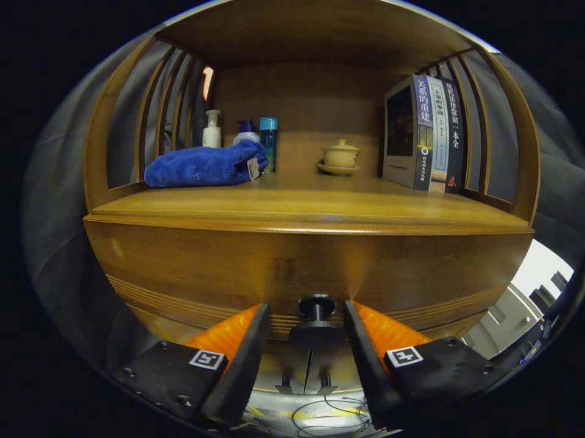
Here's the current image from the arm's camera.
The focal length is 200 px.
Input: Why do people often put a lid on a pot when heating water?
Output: A lid keeps the heat in, so the water boils faster.
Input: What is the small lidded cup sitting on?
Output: The lidded cup is sitting on a saucer.
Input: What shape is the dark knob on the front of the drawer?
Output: The dark knob is round.
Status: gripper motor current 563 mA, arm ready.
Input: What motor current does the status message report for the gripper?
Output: The reported gripper motor current is 563 mA.
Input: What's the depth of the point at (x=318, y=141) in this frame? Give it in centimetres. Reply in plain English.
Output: Measured from the camera, the point at (x=318, y=141) is 45.1 centimetres away.
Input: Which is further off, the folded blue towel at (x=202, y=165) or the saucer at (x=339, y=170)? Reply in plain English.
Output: Ranking the folded blue towel at (x=202, y=165) and the saucer at (x=339, y=170) by depth, the farther comes out as the saucer.
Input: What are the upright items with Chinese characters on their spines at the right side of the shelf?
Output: They are books.
